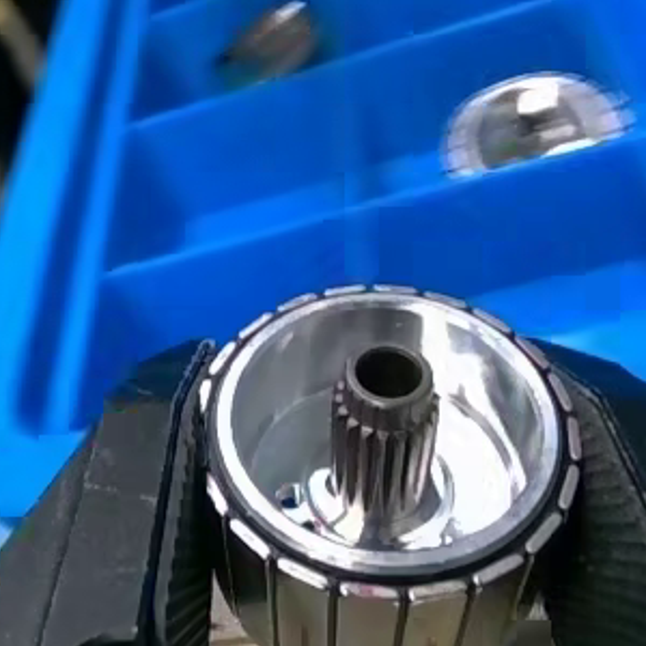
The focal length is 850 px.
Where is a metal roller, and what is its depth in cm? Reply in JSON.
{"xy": [380, 489], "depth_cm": 7.8}
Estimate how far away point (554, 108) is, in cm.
16.9
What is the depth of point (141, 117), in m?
0.203
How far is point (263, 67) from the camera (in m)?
0.201
